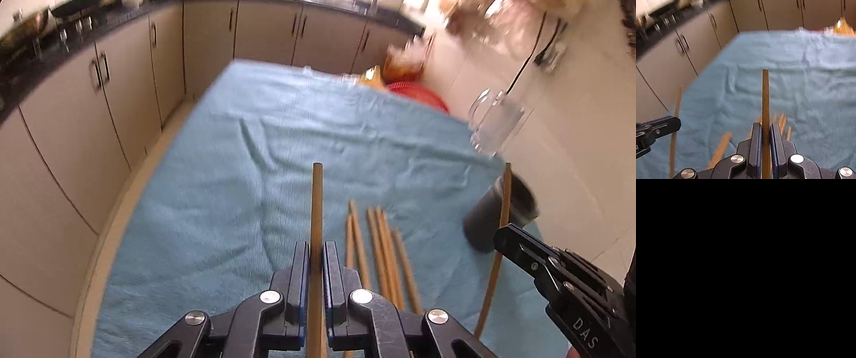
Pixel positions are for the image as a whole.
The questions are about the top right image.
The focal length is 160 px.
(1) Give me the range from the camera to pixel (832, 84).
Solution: Around 30.4 cm.
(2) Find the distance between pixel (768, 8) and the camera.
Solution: Around 136.7 cm.
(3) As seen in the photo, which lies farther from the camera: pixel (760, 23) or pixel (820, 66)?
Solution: Pixel (760, 23).
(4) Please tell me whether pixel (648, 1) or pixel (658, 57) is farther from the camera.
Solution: Pixel (648, 1).
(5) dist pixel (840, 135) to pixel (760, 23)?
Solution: Around 150.2 cm.
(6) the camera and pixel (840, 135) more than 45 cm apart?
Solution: No.
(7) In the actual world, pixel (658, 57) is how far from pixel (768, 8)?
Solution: Around 106.2 cm.
